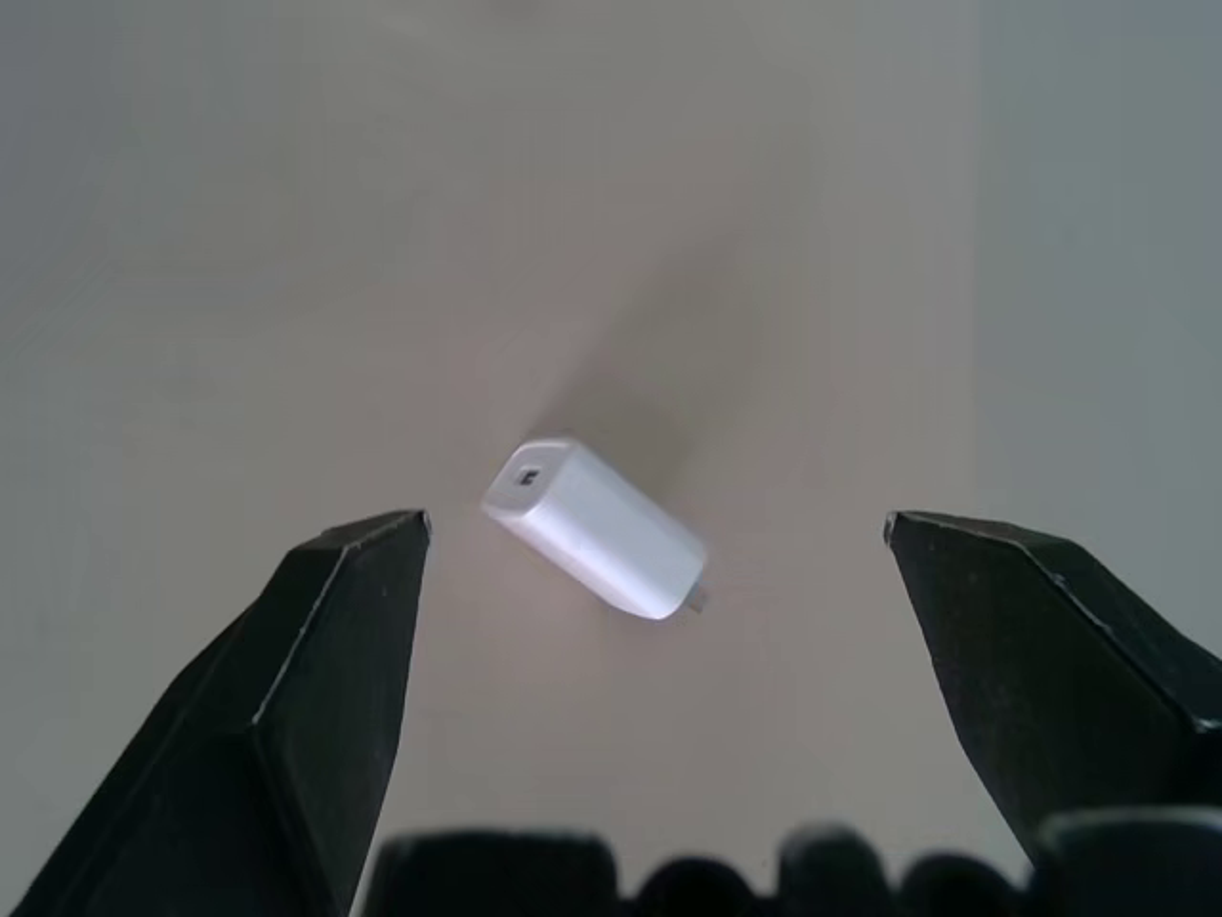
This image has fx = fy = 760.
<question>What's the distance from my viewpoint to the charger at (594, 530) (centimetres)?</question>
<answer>about 20.9 centimetres</answer>
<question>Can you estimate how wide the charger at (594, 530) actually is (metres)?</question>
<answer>about 0.032 metres</answer>
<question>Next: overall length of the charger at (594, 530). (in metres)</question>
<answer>about 0.070 metres</answer>
